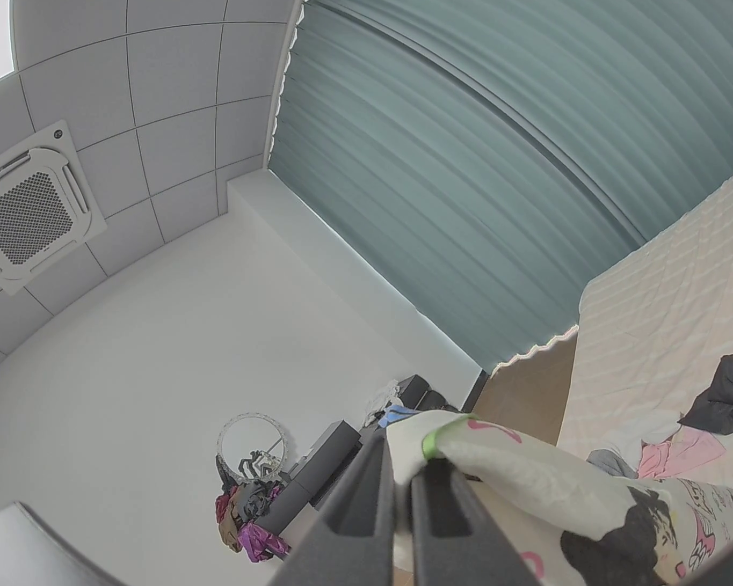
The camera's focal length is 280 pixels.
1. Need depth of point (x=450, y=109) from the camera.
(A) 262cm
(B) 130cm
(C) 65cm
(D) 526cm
B
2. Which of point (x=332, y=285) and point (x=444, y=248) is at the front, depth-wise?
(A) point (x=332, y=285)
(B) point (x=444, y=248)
B
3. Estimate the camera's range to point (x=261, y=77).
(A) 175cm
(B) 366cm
A
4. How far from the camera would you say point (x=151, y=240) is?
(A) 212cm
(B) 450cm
A
